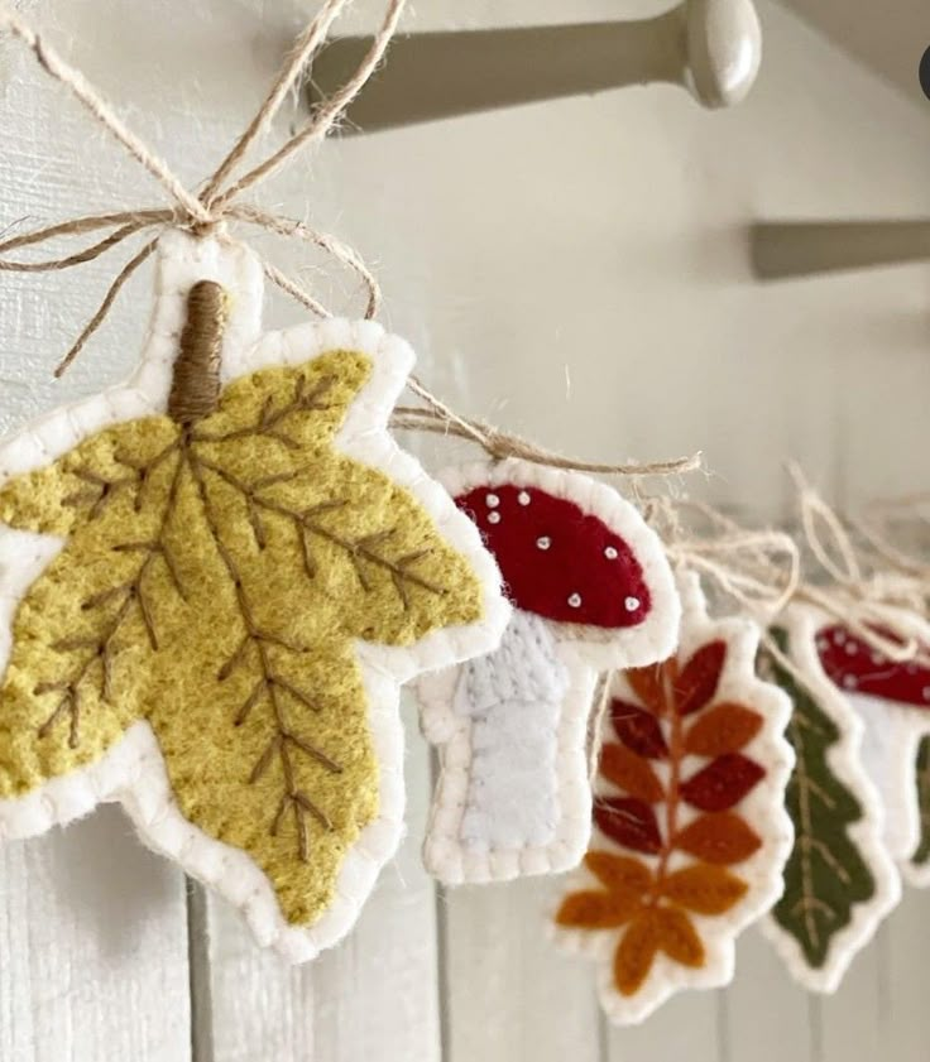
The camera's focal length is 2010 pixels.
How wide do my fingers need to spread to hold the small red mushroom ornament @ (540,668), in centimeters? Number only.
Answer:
4.3
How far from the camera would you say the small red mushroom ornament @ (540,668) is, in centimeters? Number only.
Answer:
35.2
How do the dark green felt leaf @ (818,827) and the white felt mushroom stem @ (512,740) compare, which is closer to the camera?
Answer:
white felt mushroom stem
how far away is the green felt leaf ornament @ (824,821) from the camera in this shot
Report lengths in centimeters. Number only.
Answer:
45.1
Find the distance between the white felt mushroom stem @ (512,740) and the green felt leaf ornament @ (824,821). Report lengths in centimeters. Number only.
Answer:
12.6
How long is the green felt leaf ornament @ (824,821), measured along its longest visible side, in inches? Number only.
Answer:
3.3
